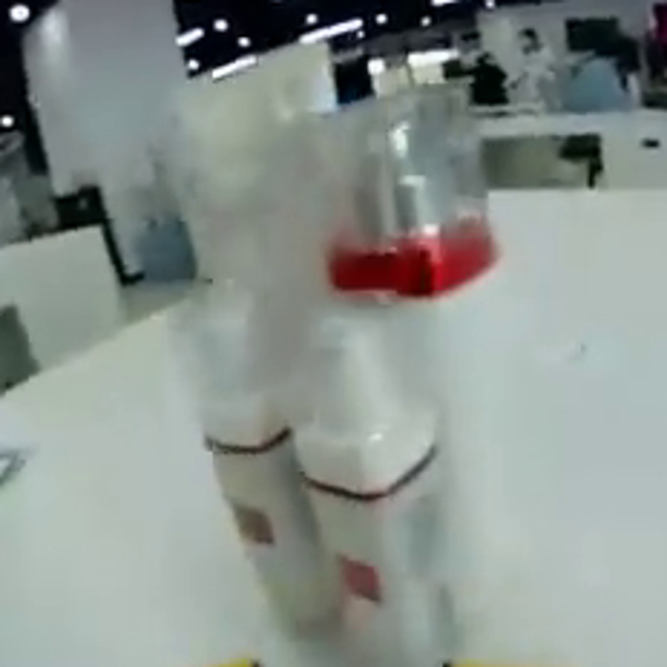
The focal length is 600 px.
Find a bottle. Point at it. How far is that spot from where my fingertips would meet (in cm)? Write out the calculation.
Where the fingertips would meet: at (405, 645), depth ≈ 12.8 cm
Bottle: at (372, 464), depth ≈ 13.6 cm
Forward = object depth - fingertip depth = 13.6 - 12.8 = 0.8 cm
Right of the fingertips ≈ -0.8 cm
Down from the fingertips ≈ -4.1 cm
Distance = sqrt(forward^2 + right^2 + down^2) = sqrt(0.8^2 + (-0.8)^2 + (-4.1)^2) = 4.3 cm
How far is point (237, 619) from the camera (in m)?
0.22
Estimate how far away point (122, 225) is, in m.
4.16
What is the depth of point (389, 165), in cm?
13.6
